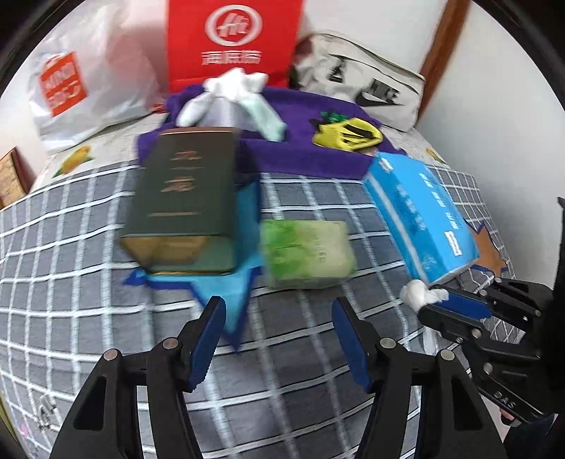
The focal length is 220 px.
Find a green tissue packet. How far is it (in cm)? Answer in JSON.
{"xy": [307, 254], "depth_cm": 16.5}
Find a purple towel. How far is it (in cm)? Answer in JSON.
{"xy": [295, 155], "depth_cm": 22.3}
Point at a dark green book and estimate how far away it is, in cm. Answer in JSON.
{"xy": [179, 227], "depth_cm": 11.7}
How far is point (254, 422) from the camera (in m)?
0.115
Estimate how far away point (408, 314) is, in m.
0.177
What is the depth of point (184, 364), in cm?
6.5
